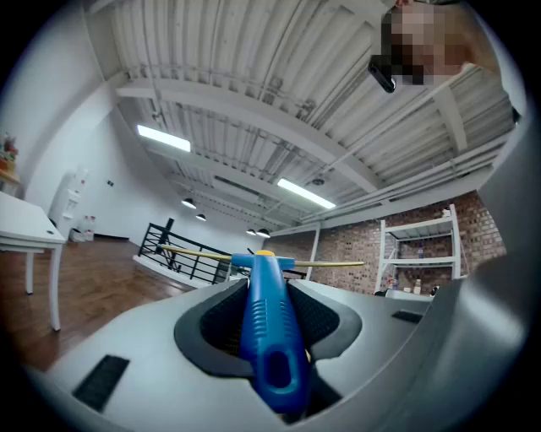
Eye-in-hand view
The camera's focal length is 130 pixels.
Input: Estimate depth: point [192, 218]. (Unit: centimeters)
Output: About 462.9 centimeters
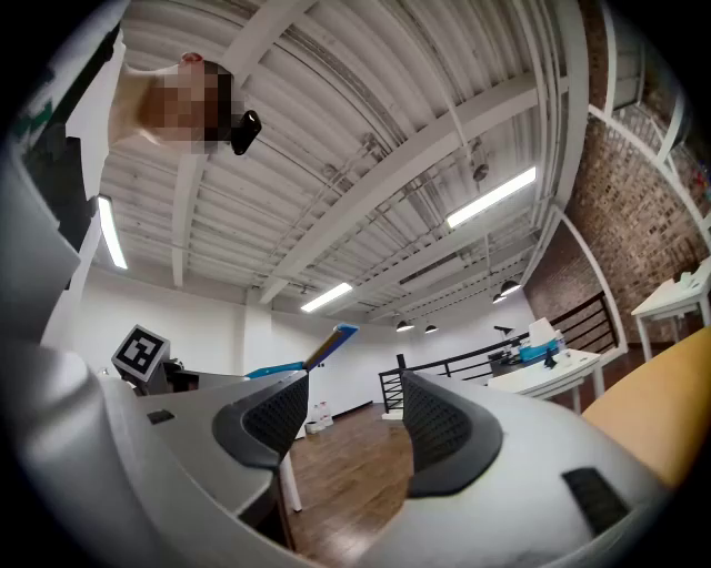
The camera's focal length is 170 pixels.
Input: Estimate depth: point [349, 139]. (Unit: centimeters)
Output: About 139.5 centimeters
